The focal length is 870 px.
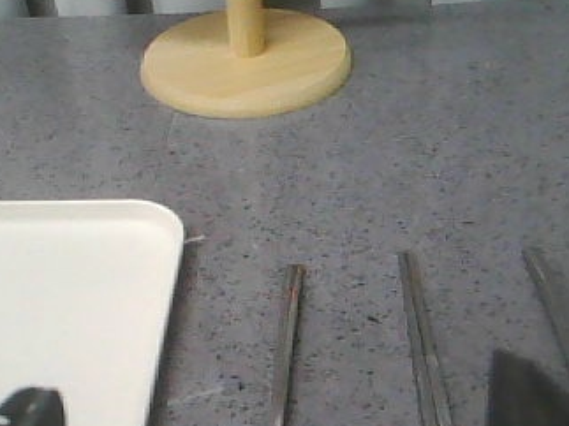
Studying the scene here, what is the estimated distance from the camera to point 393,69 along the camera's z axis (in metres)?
0.604

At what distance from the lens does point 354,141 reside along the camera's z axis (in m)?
0.532

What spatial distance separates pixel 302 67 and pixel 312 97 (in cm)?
2.9

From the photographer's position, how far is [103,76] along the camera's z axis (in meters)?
0.615

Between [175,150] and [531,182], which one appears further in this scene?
[175,150]

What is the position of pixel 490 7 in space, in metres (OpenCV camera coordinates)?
(0.159, -0.158, 0.675)

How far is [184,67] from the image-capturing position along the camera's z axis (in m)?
0.597

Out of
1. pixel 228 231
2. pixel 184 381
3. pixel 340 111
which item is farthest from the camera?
pixel 340 111

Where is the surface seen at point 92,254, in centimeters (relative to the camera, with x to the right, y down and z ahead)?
(-10.0, 2.2, 45.1)

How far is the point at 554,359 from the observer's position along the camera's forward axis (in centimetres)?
38.3

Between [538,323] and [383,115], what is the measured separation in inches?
7.79

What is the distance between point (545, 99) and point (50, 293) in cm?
33.3

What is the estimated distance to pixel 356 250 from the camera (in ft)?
1.473

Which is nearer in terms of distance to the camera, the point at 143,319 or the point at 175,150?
the point at 143,319

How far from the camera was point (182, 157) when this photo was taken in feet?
1.726

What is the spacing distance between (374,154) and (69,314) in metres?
0.207

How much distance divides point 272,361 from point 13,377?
115 mm

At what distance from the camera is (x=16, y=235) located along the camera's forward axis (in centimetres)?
46.7

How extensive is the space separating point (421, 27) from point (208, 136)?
20.8 cm

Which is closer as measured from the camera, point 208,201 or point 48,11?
point 208,201

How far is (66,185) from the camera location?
0.507m

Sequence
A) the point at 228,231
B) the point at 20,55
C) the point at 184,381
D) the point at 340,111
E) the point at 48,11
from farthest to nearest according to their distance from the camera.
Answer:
the point at 48,11, the point at 20,55, the point at 340,111, the point at 228,231, the point at 184,381

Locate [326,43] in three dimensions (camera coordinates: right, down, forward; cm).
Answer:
(3.0, -12.1, 61.5)
